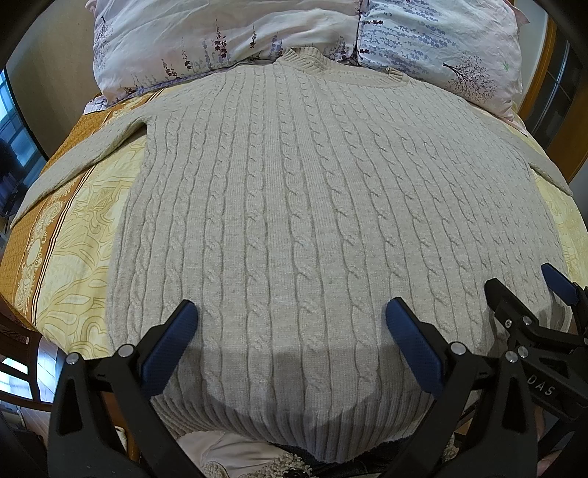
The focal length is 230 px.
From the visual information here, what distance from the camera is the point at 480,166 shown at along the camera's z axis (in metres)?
0.171

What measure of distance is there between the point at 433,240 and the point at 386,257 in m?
0.039

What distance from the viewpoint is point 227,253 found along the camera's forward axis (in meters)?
0.123

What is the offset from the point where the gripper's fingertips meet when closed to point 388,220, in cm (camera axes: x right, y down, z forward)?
(6.1, -4.7, 0.2)

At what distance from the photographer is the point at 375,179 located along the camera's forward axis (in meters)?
0.150

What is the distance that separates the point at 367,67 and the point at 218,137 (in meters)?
0.307

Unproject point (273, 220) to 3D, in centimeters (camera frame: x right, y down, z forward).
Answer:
(-1.1, -1.2, 13.3)

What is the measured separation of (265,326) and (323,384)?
0.040 metres

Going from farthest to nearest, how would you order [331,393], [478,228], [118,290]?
[478,228]
[118,290]
[331,393]

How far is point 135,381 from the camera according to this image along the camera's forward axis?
0.047 m

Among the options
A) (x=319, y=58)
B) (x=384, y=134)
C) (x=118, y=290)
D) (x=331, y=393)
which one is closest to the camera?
(x=331, y=393)

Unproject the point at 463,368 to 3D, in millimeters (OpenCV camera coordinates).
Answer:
(57, 43, 49)

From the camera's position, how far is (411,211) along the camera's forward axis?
0.137m

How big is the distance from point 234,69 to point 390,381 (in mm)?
407

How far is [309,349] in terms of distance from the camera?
0.098m

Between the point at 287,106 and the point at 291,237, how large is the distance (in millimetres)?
158

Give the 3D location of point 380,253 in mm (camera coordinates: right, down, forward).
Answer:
(50, 8, 122)

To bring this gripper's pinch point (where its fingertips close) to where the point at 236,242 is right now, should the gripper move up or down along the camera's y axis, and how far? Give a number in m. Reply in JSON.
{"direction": "up", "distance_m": 0.033}

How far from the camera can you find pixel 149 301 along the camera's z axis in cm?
10.7

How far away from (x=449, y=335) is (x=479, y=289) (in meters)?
0.042

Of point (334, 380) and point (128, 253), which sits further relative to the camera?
point (128, 253)

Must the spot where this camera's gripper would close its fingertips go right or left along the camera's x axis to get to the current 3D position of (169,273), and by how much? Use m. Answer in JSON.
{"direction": "left", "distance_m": 0.071}

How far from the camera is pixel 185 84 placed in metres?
0.290

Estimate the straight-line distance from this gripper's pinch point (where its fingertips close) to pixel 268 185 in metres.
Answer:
0.075

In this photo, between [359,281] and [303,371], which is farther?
[359,281]

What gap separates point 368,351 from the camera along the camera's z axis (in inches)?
3.78

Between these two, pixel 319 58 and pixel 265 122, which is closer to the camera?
pixel 265 122
